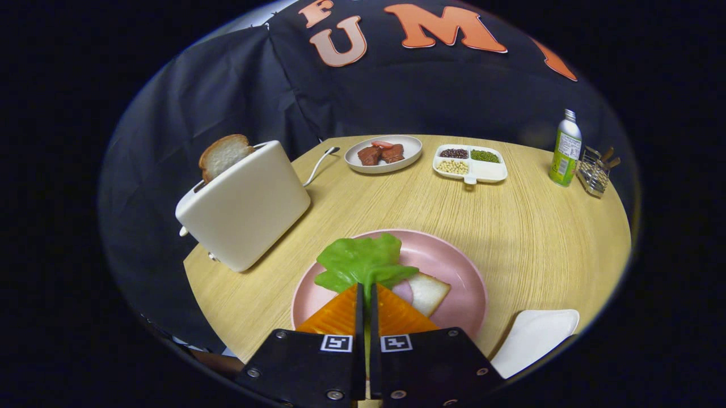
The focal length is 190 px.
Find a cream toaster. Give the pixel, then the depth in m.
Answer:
(244, 207), 0.230 m

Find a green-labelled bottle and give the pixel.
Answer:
(566,150)

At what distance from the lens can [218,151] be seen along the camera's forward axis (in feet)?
0.619

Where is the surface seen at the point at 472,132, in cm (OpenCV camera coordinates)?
(36.7, -31.5, 52.3)

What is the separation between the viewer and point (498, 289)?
15.4cm

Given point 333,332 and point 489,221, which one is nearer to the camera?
point 333,332

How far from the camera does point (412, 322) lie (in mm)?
85

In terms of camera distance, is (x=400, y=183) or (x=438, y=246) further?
(x=400, y=183)

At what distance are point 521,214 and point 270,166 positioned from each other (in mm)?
407

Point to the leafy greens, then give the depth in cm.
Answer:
(363, 262), 16.0 cm

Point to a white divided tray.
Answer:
(488, 173)

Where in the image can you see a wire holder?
(595, 173)

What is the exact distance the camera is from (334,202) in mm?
365

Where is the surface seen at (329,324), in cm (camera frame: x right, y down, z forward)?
(-2.1, 7.2, 8.3)

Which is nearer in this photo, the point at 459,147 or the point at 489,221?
the point at 489,221

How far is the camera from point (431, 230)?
0.253m

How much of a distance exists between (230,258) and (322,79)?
0.947 m

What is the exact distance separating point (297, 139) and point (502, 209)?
1022mm

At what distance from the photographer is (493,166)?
12.26 inches

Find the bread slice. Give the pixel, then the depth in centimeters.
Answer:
(428, 292), 16.1 centimeters

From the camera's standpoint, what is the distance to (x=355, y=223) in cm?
30.3

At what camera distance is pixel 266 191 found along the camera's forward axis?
10.21 inches

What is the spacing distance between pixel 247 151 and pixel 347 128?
749 mm
